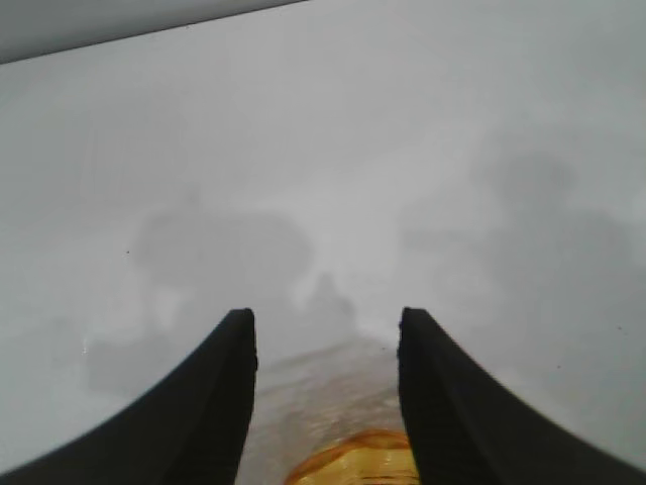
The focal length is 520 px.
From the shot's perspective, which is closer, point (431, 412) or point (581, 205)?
point (431, 412)

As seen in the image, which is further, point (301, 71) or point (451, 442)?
point (301, 71)

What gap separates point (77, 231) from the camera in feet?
0.92

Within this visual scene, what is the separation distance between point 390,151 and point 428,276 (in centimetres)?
7.5

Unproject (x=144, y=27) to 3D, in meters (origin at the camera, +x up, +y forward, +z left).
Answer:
(0.124, 0.324, 0.114)

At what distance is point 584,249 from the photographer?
0.953 feet

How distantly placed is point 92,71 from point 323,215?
0.514 ft

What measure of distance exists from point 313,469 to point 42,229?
7.42 inches

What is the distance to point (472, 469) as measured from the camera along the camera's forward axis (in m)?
0.07

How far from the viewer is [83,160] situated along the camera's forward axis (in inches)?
11.42

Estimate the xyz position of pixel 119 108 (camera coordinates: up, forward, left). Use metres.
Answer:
(0.068, 0.297, 0.119)

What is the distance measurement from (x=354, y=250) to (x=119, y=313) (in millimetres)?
128

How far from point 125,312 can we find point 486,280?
7.61 inches

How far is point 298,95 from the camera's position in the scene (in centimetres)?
30.4

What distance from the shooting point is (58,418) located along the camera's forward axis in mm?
266

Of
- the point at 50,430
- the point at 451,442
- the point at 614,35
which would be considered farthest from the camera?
the point at 614,35

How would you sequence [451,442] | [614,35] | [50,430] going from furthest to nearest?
1. [614,35]
2. [50,430]
3. [451,442]

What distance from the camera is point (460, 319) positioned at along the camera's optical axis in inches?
11.11

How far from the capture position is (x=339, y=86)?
30.6cm

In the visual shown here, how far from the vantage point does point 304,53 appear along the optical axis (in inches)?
12.17

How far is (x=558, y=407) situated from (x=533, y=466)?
9.55 inches

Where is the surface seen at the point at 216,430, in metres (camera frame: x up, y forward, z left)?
(-0.033, 0.085, 0.018)

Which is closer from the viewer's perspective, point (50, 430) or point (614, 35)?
point (50, 430)
